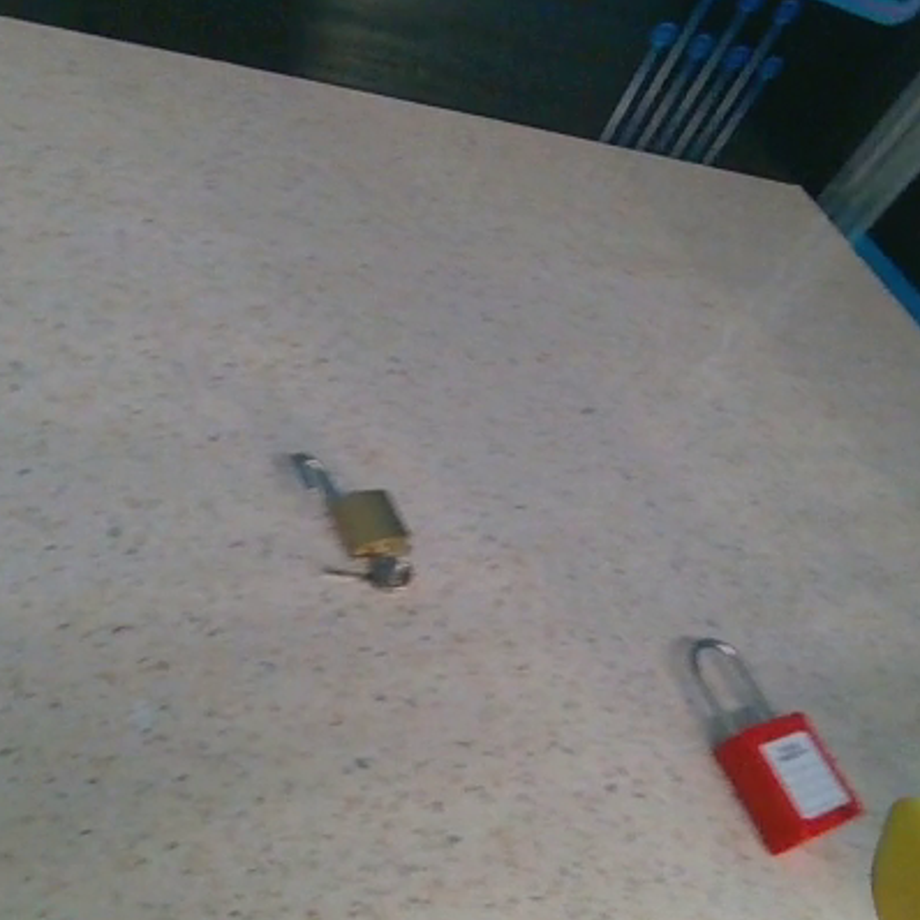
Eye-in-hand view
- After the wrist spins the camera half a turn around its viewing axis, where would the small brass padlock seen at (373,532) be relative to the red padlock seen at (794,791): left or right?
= right
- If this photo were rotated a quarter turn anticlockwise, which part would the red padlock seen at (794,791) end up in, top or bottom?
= top
